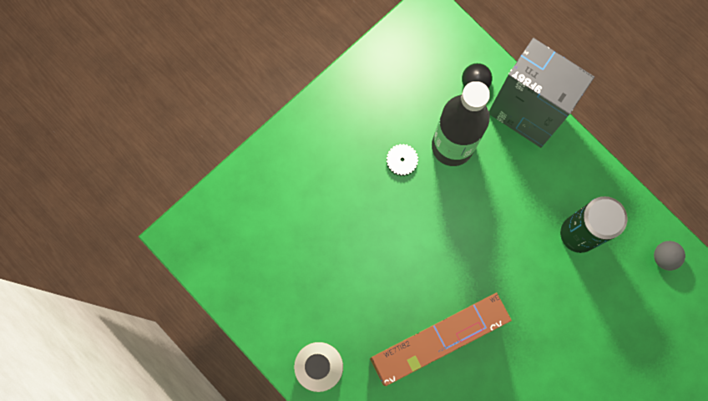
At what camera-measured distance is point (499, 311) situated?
3.640ft

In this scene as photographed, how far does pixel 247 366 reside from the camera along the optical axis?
1.78 m

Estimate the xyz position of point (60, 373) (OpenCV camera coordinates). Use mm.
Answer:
(-295, 174, 897)

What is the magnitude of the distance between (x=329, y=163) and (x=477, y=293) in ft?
0.89

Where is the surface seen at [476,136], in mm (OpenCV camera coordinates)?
(151, -79, 1100)

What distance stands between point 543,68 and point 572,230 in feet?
0.70

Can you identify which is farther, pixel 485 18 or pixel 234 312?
pixel 485 18

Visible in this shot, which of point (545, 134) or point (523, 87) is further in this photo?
point (545, 134)

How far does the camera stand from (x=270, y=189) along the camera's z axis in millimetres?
1231

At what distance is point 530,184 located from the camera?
1234 millimetres

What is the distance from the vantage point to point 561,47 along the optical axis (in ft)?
6.27

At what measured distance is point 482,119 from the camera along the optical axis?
107.7 centimetres

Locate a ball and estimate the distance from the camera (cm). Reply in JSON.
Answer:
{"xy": [477, 74], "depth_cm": 122.0}

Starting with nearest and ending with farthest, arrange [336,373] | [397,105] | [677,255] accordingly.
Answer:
1. [336,373]
2. [677,255]
3. [397,105]

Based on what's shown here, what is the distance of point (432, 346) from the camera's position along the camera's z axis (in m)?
1.10

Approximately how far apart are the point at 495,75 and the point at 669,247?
33.3cm

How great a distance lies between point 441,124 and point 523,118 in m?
0.13

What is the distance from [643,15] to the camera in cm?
192.7
